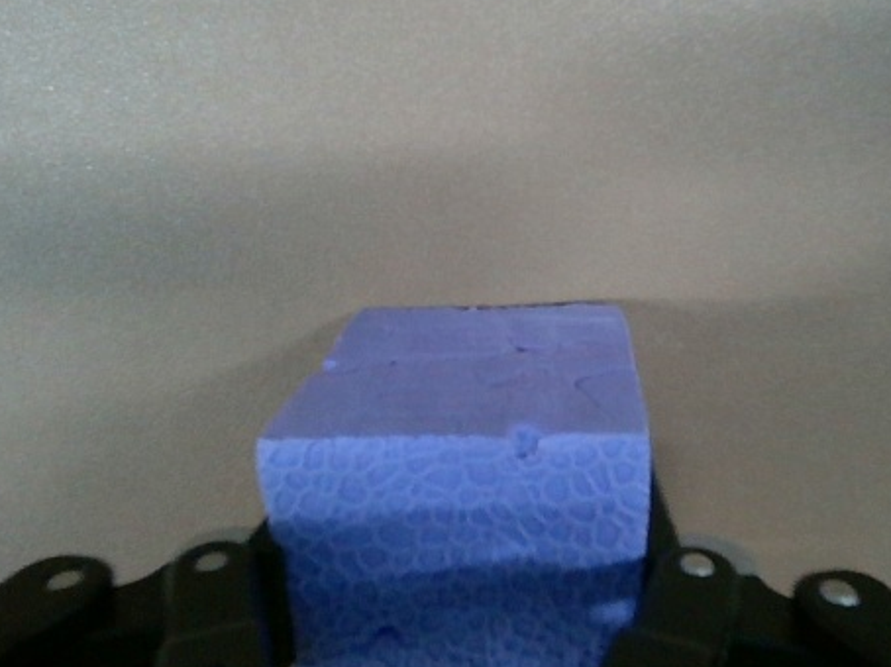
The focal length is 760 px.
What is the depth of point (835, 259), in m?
0.165
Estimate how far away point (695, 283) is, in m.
0.166
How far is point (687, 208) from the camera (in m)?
0.163
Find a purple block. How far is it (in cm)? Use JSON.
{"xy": [456, 475], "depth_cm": 11.0}
